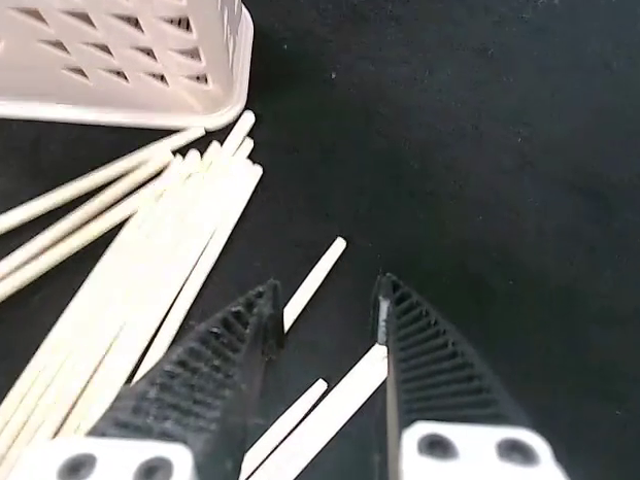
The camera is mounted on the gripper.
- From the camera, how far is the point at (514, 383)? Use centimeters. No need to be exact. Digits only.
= 19
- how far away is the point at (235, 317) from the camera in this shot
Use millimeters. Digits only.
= 118
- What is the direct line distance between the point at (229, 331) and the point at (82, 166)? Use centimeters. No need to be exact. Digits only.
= 14
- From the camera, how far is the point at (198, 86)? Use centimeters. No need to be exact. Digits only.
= 19
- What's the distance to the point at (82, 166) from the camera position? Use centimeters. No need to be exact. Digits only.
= 20
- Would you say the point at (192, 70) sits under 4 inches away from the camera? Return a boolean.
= False
